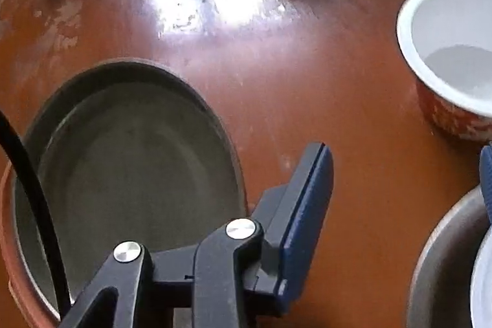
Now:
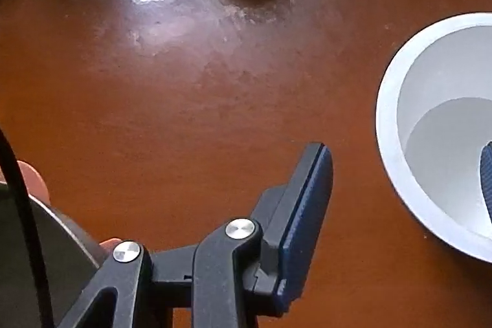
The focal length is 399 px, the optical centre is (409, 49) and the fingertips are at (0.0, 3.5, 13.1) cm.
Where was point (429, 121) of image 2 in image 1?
[432, 61]
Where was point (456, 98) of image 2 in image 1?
[451, 46]
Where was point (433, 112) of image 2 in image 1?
[433, 55]
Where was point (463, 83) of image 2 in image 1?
[456, 33]
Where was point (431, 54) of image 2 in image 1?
[429, 7]
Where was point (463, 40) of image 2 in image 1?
out of view
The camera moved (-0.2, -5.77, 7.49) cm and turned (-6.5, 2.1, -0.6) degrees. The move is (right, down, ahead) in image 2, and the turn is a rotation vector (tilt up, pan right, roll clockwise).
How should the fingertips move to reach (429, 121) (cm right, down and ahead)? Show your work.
In image 1: (432, 61)
Lens distortion: small
Corrected for the turn = (432, 61) rotated by (6.5, -2.1, 0.6) degrees = (417, 16)
Parallax in y = 16 - 121 = -105 px
Pixels from centre = 16 - 49 = -33 px
Depth = (focal length * move down - pixels from centre * move ahead) / parallax = (399 * (-5.77) - (-33) * 7.49) / (-105) = (-2302.23 - (-247.17)) / (-105) = -2055.06 / (-105) = 19.6 cm
Right of the camera = (x - centre x) * depth / focal length = (429 - 409) * 19.6 / 399 = 1.0 cm
Down from the camera = (y - centre y) * depth / focal length = (121 - 49) * 19.6 / 399 = 3.5 cm
From the fingertips = (right, down, depth) - fingertips = (1.0, 3.5, 19.6) - (0.0, 3.5, 13.1) = (1.0, 0.0, 6.5) cm
Is that point where the fingertips would close? no
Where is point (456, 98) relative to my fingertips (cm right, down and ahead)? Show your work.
In image 1: (451, 46)
Lens distortion: small
Corrected for the turn = (451, 46) rotated by (6.5, -2.1, 0.6) degrees = (437, 1)
Parallax in y = 1 - 98 = -97 px
Pixels from centre = 1 - 49 = -48 px
Depth = (focal length * move down - pixels from centre * move ahead) / parallax = (399 * (-5.77) - (-48) * 7.49) / (-97) = (-2302.23 - (-359.52)) / (-97) = -1942.71 / (-97) = 20.0 cm
Right of the camera = (x - centre x) * depth / focal length = (456 - 409) * 20.0 / 399 = 2.4 cm
Down from the camera = (y - centre y) * depth / focal length = (98 - 49) * 20.0 / 399 = 2.5 cm
From the fingertips = (right, down, depth) - fingertips = (2.4, 2.5, 20.0) - (0.0, 3.5, 13.1) = (2.4, -1.0, 6.9) cm
Is that point where the fingertips would close? no
